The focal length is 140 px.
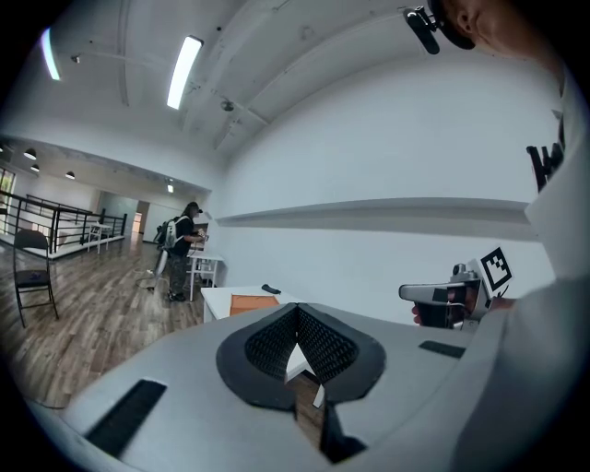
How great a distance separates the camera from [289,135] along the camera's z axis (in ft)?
4.783

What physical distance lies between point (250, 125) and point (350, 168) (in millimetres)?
2220

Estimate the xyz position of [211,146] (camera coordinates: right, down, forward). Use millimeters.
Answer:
(-2021, -2144, 2685)

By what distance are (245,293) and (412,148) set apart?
1449 mm

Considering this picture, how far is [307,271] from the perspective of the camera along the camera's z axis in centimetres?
116.7

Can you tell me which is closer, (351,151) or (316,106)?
(351,151)

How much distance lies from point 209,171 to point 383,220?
351.9cm

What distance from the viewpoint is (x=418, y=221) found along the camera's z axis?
26.55 inches

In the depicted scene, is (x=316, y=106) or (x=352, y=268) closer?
(x=352, y=268)

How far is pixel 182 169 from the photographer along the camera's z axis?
2.296 metres

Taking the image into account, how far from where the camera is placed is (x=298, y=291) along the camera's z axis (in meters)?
1.197

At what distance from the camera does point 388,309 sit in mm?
705

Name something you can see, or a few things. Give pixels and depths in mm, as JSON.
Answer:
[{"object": "box", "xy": [253, 302], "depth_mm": 656}, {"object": "person", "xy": [180, 249], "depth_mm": 1678}]

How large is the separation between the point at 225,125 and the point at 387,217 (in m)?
3.205

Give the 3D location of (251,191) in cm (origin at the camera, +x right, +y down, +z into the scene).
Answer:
(-60.9, -60.2, 178.6)

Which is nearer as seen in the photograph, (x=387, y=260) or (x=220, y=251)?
(x=387, y=260)

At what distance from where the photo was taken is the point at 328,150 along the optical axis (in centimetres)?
102.3

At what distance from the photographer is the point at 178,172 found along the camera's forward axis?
2.249 meters
